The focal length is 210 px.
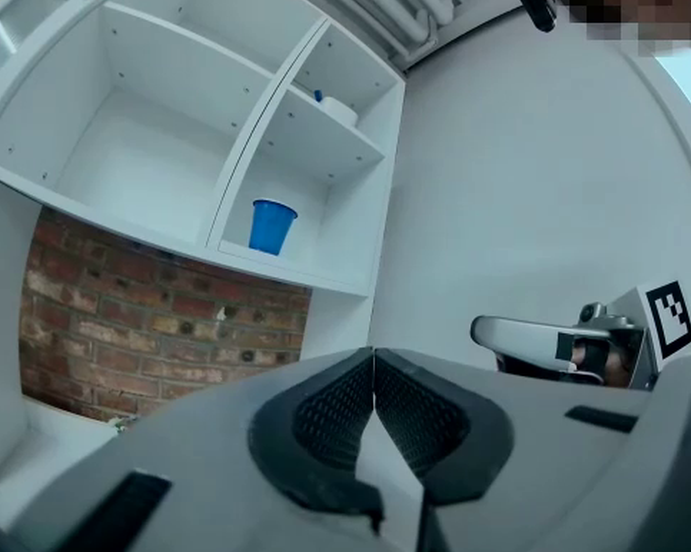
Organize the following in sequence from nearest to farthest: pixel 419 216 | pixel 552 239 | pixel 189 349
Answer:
pixel 552 239 < pixel 189 349 < pixel 419 216

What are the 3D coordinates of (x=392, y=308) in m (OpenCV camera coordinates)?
(0.174, 0.123, 0.796)

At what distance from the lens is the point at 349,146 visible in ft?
1.437

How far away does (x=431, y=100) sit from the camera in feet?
2.673

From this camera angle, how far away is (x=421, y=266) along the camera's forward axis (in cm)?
72.2

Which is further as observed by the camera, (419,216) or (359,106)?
(419,216)

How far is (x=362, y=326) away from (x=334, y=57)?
28.45 inches

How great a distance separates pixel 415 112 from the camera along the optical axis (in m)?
0.894

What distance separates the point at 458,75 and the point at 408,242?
90.6 cm

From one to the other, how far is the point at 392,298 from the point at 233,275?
54.1 centimetres

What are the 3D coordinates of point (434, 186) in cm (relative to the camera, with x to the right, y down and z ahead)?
(33.6, -34.1, 73.2)

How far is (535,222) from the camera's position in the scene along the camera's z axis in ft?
1.401

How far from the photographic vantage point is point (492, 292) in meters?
0.508

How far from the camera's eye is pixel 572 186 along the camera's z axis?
34.2 centimetres

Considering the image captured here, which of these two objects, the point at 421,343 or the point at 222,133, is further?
the point at 421,343

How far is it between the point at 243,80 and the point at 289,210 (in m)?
0.276

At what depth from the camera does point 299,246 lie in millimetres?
593

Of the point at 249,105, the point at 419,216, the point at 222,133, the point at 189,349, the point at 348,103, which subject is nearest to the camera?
the point at 249,105

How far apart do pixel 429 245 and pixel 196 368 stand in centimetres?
80.0

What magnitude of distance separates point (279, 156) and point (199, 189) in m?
0.218

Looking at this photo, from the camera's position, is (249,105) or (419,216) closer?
(249,105)

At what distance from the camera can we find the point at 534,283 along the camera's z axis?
0.420 metres

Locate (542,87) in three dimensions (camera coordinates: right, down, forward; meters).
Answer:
(0.660, -0.633, 0.377)
